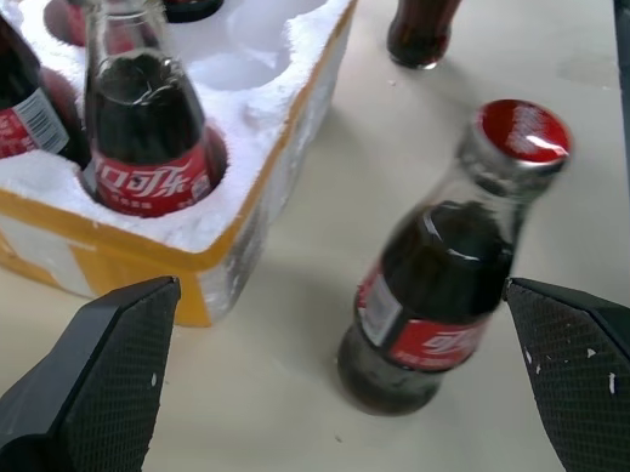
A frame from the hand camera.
Operator: Which is the more distant of the point at (406, 21) and the point at (602, 316)?
Robot: the point at (406, 21)
Operator: Which object lies further away from the lens, the point at (88, 387) or the point at (398, 293)?
Robot: the point at (398, 293)
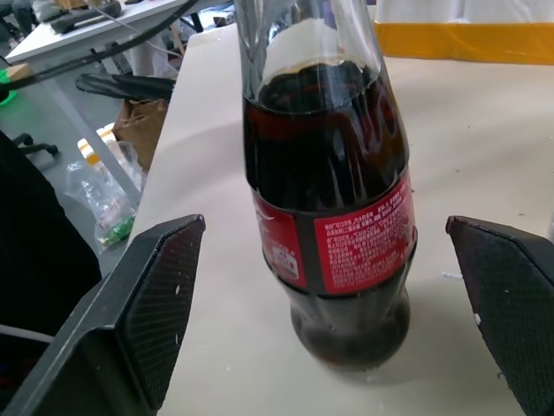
Operator: Which is the more distant of the point at (308, 277) and the point at (140, 383)?
Robot: the point at (308, 277)
Operator: Which object lies further away from the lens, the point at (276, 223) or the point at (516, 356)?
Robot: the point at (276, 223)
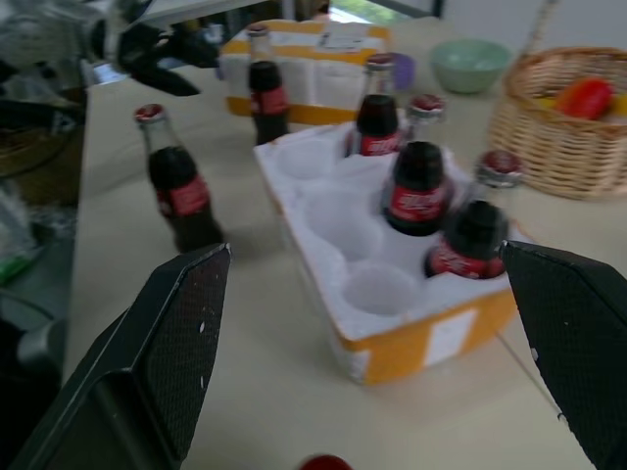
Operator: Which is the more distant of the point at (157, 399) and the point at (283, 128)?
Robot: the point at (283, 128)
Operator: Which object lies further away from the lens, the point at (611, 443) or the point at (282, 107)?
Robot: the point at (282, 107)
